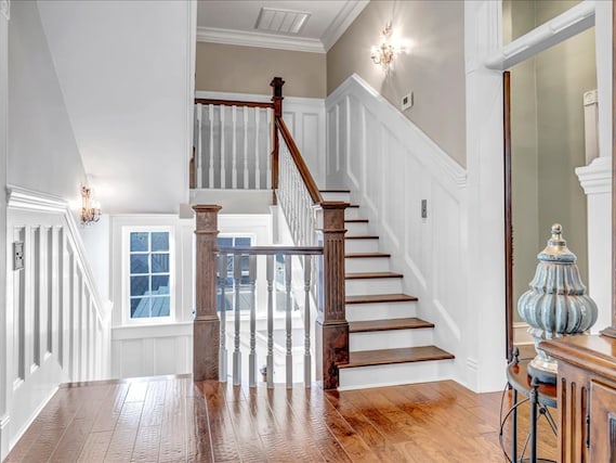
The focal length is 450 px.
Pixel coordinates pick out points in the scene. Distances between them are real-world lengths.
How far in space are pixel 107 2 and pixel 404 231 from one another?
107 inches

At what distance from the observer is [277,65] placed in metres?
5.71

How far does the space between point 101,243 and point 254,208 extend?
5.23 feet

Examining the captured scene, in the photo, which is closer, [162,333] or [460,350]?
[460,350]

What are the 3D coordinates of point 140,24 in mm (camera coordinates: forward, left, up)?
(3109, 1178, 1451)

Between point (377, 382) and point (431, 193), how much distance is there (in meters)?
1.38

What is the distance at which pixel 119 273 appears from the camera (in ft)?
15.1

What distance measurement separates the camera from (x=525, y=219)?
400 centimetres

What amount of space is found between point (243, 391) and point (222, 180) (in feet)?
9.15

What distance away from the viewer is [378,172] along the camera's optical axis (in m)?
4.19

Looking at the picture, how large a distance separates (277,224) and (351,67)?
1961 mm

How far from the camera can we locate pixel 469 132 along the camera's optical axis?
9.32 ft

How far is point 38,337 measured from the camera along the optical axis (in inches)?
97.0

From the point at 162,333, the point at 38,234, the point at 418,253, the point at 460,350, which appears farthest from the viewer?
the point at 162,333

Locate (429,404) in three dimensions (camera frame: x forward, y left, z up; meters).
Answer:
(2.52, -0.68, -0.98)

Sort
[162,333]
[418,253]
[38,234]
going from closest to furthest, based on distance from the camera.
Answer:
[38,234]
[418,253]
[162,333]

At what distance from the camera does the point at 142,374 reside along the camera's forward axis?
4567 mm

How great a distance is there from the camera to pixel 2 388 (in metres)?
1.90

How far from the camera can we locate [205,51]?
5.47 metres

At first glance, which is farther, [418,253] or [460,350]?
[418,253]

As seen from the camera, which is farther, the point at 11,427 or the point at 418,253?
the point at 418,253

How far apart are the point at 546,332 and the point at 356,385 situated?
58.7 inches

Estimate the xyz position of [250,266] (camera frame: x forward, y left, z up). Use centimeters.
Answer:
(274, 35, -21)
